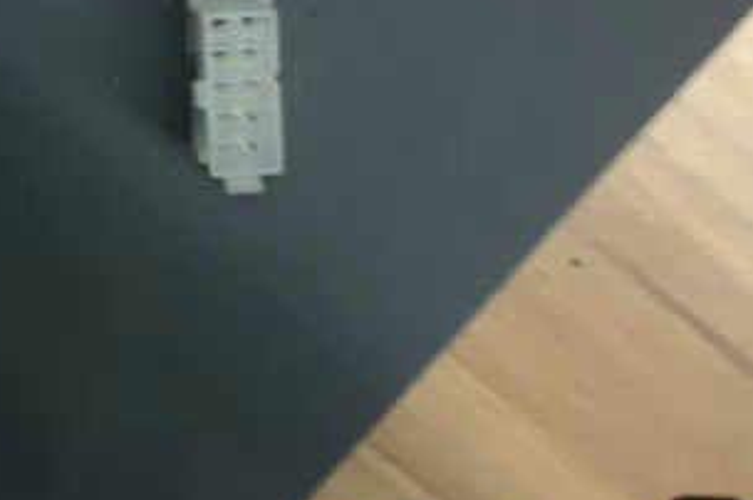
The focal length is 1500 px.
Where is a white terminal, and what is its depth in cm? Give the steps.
Position in the image: (236, 82)
Endpoints: (191, 84), (280, 79)
Apparent span = √((280 − 191)² + (84 − 79)²) = 89 px
Actual span ≈ 1.3 cm
Distance = focal length × actual span / apparent span = 1500 × 1.3 / 89 = 21.9 cm
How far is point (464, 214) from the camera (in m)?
0.232
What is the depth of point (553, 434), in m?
0.244
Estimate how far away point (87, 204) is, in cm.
22.8
